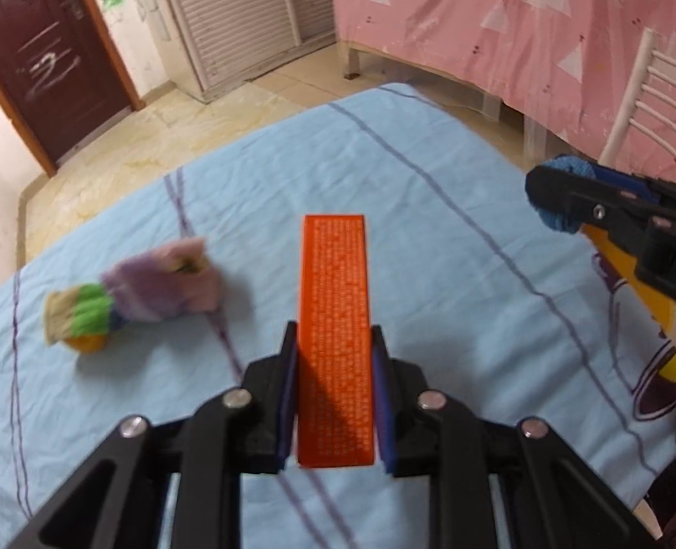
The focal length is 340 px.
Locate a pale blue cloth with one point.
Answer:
[116,416]

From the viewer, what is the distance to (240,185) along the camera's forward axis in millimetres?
247

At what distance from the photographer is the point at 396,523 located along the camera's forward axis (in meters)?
0.121

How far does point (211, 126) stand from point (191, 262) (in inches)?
69.91

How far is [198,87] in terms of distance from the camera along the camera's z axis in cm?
171.4

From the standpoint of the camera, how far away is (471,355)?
0.526ft

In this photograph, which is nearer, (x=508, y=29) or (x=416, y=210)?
(x=416, y=210)

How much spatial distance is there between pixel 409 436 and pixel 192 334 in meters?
0.153

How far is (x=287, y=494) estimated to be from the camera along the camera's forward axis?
0.135 meters

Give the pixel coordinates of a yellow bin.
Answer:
(626, 271)

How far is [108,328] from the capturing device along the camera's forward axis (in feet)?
0.548

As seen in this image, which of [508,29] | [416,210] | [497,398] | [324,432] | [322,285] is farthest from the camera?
[508,29]

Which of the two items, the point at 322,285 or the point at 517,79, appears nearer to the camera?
the point at 322,285

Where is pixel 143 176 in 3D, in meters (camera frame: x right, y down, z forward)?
(-0.999, -0.490, 1.499)

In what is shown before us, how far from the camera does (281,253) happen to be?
0.210m

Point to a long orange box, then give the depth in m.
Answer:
(336, 315), 0.111 m

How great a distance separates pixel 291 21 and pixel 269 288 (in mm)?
2287

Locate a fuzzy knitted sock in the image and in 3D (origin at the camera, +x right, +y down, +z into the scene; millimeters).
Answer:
(144, 294), at (-104, 12, 163)

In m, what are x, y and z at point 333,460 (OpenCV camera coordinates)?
(-0.001, 0.055, 0.091)

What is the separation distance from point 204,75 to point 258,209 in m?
1.967

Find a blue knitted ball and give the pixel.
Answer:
(567,168)

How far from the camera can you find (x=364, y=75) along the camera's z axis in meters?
1.743

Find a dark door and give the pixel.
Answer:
[34,44]
